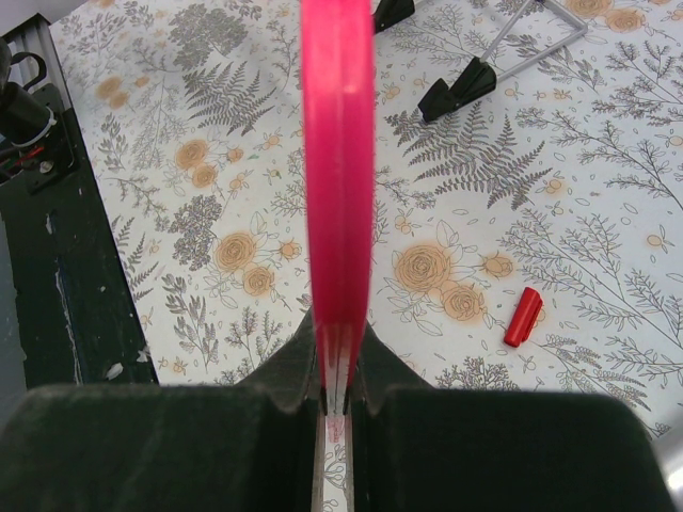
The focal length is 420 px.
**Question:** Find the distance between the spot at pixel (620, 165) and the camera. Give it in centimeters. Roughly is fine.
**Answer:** About 32cm from the camera.

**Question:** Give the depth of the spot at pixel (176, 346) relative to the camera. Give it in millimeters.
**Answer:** 360mm, roughly.

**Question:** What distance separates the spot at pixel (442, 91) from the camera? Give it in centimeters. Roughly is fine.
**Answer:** It's roughly 37cm from the lens.

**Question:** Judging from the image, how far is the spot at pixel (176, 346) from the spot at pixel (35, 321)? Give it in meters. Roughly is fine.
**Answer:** Around 0.18m.

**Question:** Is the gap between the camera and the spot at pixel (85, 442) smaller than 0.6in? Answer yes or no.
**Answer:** No.

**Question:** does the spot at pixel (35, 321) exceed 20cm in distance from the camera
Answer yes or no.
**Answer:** Yes.

